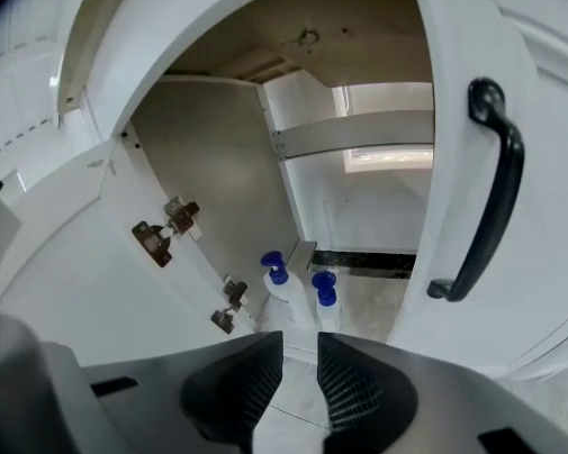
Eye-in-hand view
**Question:** Depth estimate for the cabinet at (215, 166), please.
**Answer:** Depth: 11.7 inches.

**Question:** Which is at less depth: the spot at (402, 214) or the spot at (206, 162)?
**Answer:** The spot at (206, 162), by the look of it.

**Question:** how far between the spot at (230, 180) and the cabinet at (215, 166)
**Answer:** About 1.6 inches apart.

**Question:** Estimate the real-world distance between the spot at (206, 162) and the spot at (224, 196).
**Answer:** Close to 2.7 inches.

**Question:** Estimate how far from the lens the spot at (224, 196) is.
**Answer:** About 12.5 inches from the camera.

**Question:** Under 8 inches from the camera, the spot at (236, 260)? Write 1 for yes and 0 for no.
**Answer:** 0

**Question:** What is the distance between the spot at (394, 294) and the spot at (310, 359), measured point to point?
**Answer:** My estimate is 9.1 inches.

